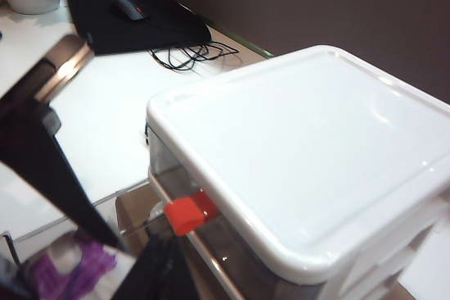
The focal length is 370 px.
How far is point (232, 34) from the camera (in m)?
0.857
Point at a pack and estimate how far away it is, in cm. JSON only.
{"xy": [74, 266], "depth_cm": 16.1}
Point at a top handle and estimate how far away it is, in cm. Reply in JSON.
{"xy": [190, 211], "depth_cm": 19.0}
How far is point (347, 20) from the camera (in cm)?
61.8
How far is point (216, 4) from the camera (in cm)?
86.8
